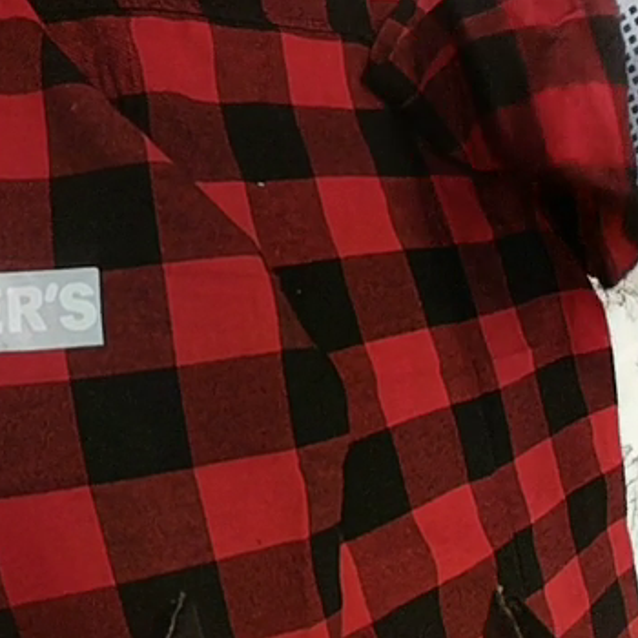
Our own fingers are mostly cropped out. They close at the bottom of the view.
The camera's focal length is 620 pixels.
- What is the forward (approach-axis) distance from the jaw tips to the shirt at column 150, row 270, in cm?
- about 13.2 centimeters
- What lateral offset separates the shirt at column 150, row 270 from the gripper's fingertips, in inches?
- left by 2.6 inches
